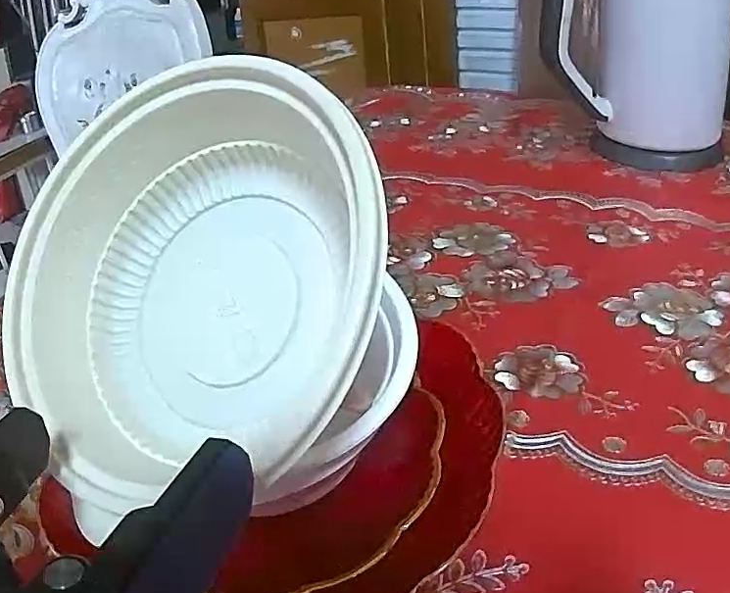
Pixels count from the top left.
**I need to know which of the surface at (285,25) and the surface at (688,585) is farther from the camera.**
The surface at (285,25)

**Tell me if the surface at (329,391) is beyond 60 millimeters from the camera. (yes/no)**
Yes

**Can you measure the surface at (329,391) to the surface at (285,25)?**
1321 millimeters

